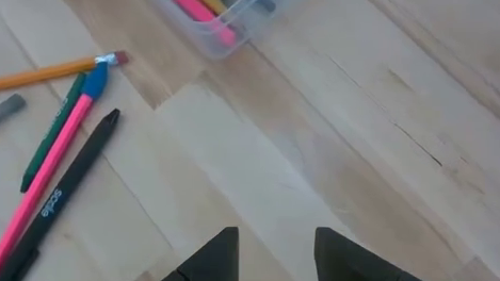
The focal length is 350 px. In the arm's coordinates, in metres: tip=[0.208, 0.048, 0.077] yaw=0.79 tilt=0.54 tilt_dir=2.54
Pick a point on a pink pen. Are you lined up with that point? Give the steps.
Pink pen: pixel (193, 4)
Where the gripper would land: (280, 241)
Gap right in the image ≈ -0.056 m
Gap up in the image ≈ 0.156 m
Image right, in the arm's axes = (cos(yaw), sin(yaw)) = (cos(0.79), sin(0.79)) = (0.704, 0.710)
Image up, in the arm's axes = (-sin(yaw), cos(yaw)) = (-0.710, 0.704)
Move = gap right × image right + gap up × image up = -0.056 × (0.704, 0.710) + 0.156 × (-0.710, 0.704) = (-0.150, 0.070) m
Goal = tip + move = (0.208, 0.048) + (-0.150, 0.070) = (0.058, 0.118) m
Distance to move = √((-0.150)² + 0.070²) = 0.166 m
Lined up (within 0.02 m)? 0.166 ≥ 0.02, so no
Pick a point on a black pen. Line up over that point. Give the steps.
Black pen: pixel (22, 258)
Where the gripper would land: (280, 241)
Gap right in the image ≈ -0.158 m
Gap up in the image ≈ -0.012 m
Image right, in the arm's axes = (cos(yaw), sin(yaw)) = (cos(0.79), sin(0.79)) = (0.704, 0.710)
Image up, in the arm's axes = (-sin(yaw), cos(yaw)) = (-0.710, 0.704)
Move = gap right × image right + gap up × image up = -0.158 × (0.704, 0.710) + (-0.012) × (-0.710, 0.704) = (-0.103, -0.121) m
Goal = tip + move = (0.208, 0.048) + (-0.103, -0.121) = (0.105, -0.073) m
Distance to move = √((-0.103)² + (-0.121)²) = 0.159 m
Lined up to begin with (within 0.02 m)? 0.159 ≥ 0.02, so no
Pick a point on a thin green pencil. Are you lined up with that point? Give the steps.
Thin green pencil: pixel (75, 93)
Where the gripper would land: (280, 241)
Gap right in the image ≈ -0.136 m
Gap up in the image ≈ 0.098 m
Image right, in the arm's axes = (cos(yaw), sin(yaw)) = (cos(0.79), sin(0.79)) = (0.704, 0.710)
Image up, in the arm's axes = (-sin(yaw), cos(yaw)) = (-0.710, 0.704)
Move = gap right × image right + gap up × image up = -0.136 × (0.704, 0.710) + 0.098 × (-0.710, 0.704) = (-0.165, -0.028) m
Goal = tip + move = (0.208, 0.048) + (-0.165, -0.028) = (0.043, 0.020) m
Distance to move = √((-0.165)² + (-0.028)²) = 0.167 m
Lined up (within 0.02 m)? 0.167 ≥ 0.02, so no
